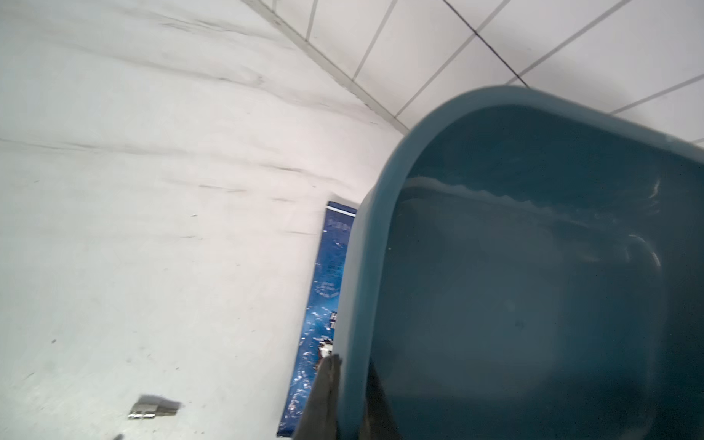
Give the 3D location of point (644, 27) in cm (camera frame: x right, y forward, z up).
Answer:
(20.8, 18.6, 12.7)

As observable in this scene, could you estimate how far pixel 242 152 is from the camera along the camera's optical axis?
0.294 m

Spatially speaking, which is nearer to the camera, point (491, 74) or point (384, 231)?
point (384, 231)

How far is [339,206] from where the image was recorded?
1.017 feet

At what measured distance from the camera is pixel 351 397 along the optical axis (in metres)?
0.064

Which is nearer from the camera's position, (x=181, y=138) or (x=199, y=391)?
(x=199, y=391)

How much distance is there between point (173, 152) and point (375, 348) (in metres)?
0.278

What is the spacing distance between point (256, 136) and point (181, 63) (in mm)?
107

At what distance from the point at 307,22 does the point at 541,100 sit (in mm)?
351

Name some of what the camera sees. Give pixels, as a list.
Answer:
- box (386, 184)

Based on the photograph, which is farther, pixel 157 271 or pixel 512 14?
pixel 157 271

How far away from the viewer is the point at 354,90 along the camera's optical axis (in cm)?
35.7

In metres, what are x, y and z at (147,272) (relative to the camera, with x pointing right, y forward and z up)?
(-0.201, 0.247, -0.048)

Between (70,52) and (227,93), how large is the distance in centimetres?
14.3

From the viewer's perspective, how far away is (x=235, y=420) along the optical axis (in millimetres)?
257

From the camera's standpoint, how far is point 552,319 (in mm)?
154

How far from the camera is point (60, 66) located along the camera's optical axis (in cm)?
24.7

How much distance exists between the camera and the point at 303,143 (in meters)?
0.320
